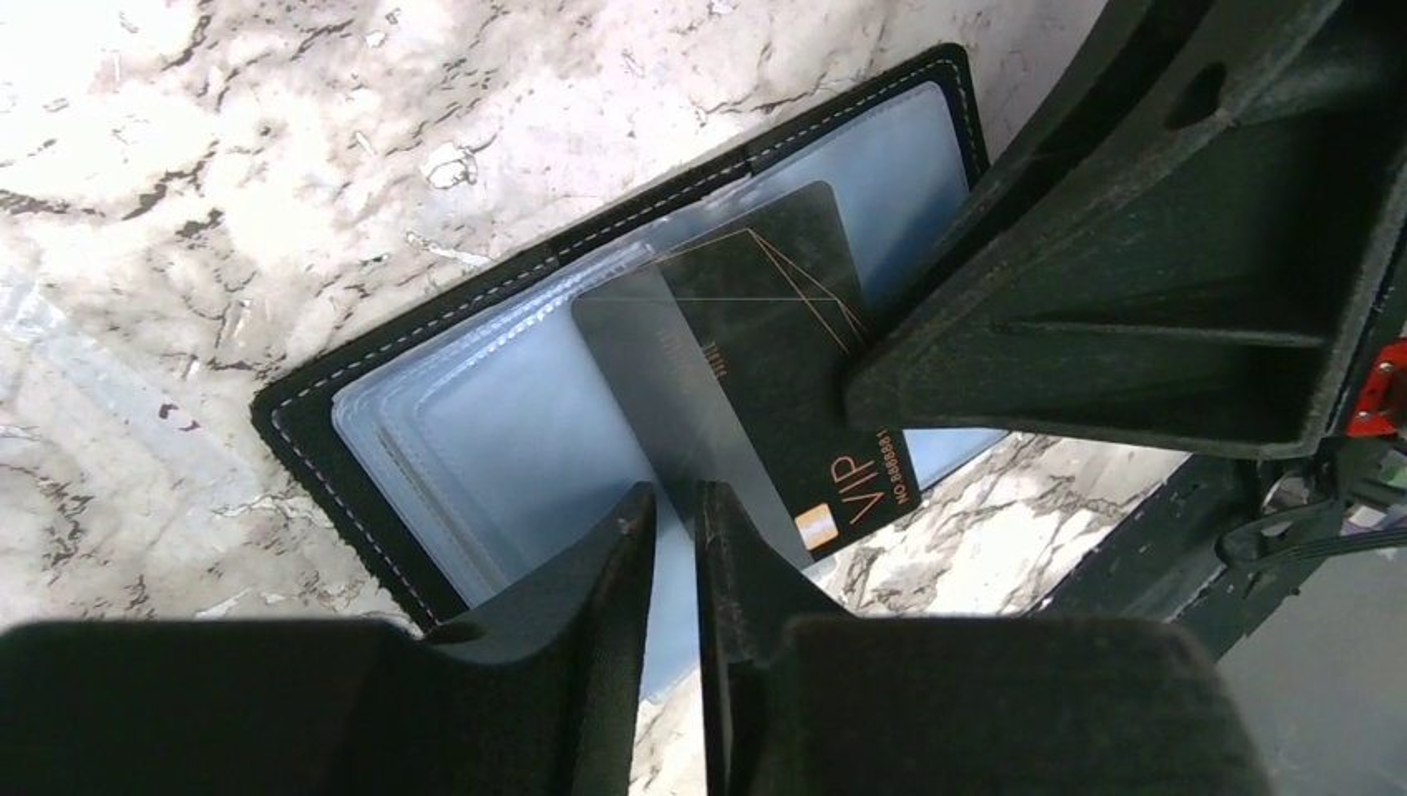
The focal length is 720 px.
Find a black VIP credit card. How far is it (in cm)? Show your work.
Position in the image: (725, 332)
Opposite edges: (645, 453), (865, 347)
Apparent size = sqrt((865 - 645)^2 + (453 - 347)^2) = 244 px
Physical size: about 5.1 cm
Distance = focal length * physical size / apparent size = 720 * 5.1 / 244 = 15.0 cm
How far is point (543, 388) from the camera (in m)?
0.134
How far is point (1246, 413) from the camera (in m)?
0.129
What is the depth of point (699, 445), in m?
0.149
